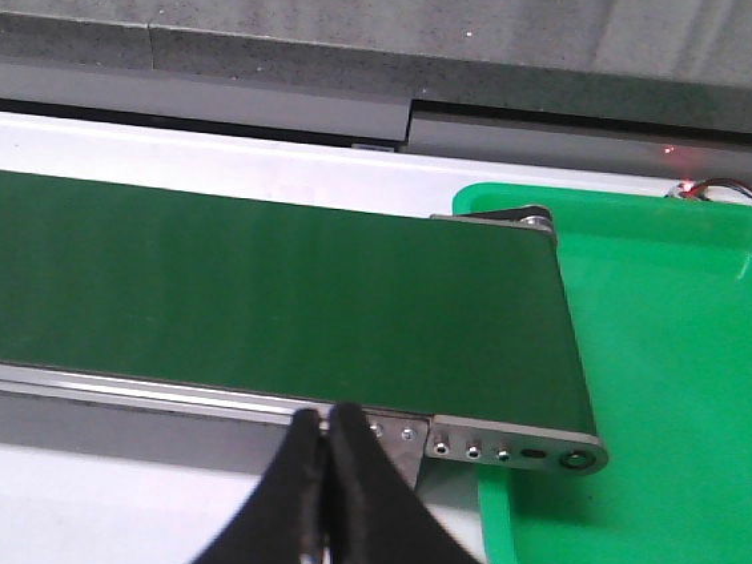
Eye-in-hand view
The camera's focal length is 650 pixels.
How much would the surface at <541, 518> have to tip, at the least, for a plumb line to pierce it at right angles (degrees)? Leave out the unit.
0

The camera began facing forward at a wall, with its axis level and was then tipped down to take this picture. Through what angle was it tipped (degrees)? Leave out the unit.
43

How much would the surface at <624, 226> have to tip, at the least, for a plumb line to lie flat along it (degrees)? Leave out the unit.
17

